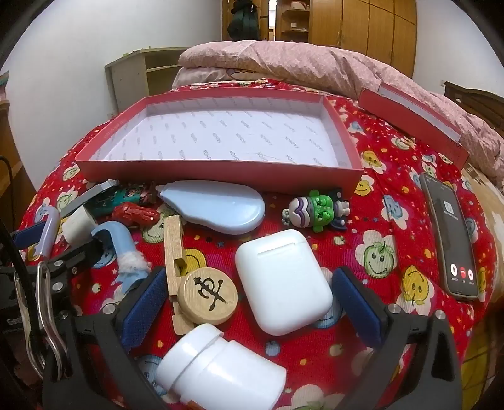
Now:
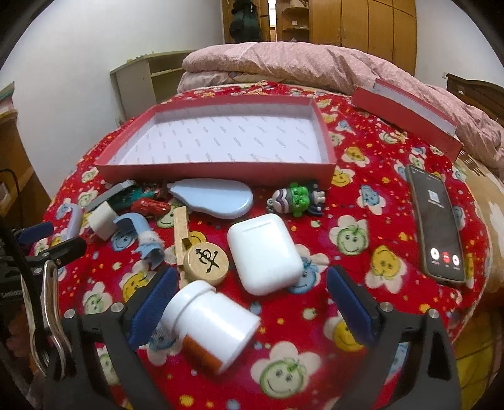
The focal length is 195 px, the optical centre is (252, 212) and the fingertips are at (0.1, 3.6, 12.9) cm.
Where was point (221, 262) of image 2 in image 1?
[228, 295]
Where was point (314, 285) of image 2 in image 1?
[341, 316]
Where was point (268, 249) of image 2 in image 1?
[290, 278]
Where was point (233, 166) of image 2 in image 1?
[239, 167]
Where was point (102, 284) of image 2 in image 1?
[80, 309]
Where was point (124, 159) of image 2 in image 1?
[109, 154]
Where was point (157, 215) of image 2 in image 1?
[143, 226]
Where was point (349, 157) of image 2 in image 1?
[366, 162]
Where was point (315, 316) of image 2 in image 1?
[342, 352]
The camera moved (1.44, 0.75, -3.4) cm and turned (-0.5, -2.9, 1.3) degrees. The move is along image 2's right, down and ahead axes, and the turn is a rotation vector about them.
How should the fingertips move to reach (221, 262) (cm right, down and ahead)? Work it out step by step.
Match in image 1: (228, 295)
Lens distortion: too large to triangulate
Estimated depth ≈ 12.8 cm
Right of the camera = (x - centre x) × depth / focal length = (221 - 252) × 12.8 / 195 = -2.0 cm
Down from the camera = (y - centre y) × depth / focal length = (262 - 212) × 12.8 / 195 = 3.3 cm
From the fingertips = (right, down, depth) - fingertips = (-2.0, 3.3, 12.8) - (0.1, 3.6, 12.9) = (-2.1, -0.3, -0.1) cm
Would closing now pinch that exact spot? maybe
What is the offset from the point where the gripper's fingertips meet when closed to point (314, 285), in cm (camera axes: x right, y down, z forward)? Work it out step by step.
Match in image 1: (341, 316)
Lens distortion: too large to triangulate
Estimated depth ≈ 12.4 cm
Right of the camera ≈ 4.4 cm
Down from the camera ≈ 5.2 cm
From the fingertips = (right, down, depth) - fingertips = (4.4, 5.2, 12.4) - (0.1, 3.6, 12.9) = (4.3, 1.6, -0.5) cm
Would closing now pinch that exact spot? maybe
